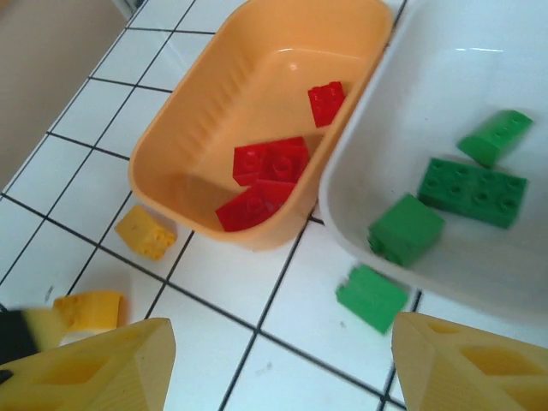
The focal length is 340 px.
(1) the green lego at [501, 132] broader than 2 inches
Solution: nope
(2) Which would the camera see as farther away: the red lego at [326, 98] or the green lego at [501, 132]?
Solution: the red lego
